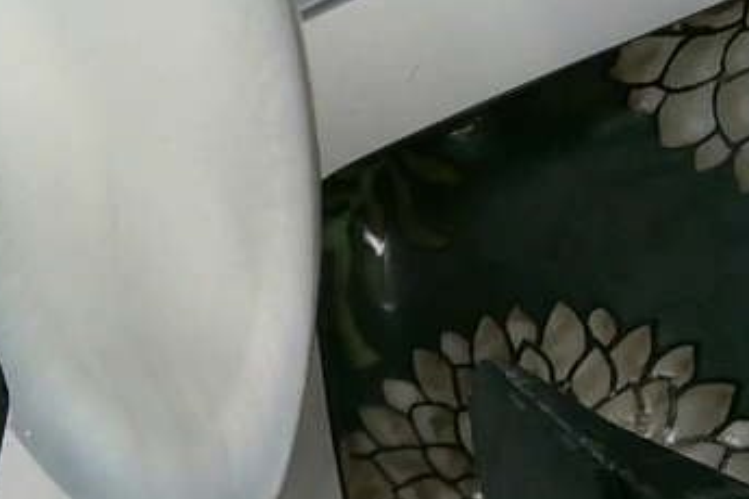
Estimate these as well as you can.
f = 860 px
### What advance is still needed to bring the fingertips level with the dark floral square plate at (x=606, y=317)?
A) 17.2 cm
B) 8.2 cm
B)

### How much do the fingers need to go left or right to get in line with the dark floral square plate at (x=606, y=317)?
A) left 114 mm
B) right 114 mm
B)

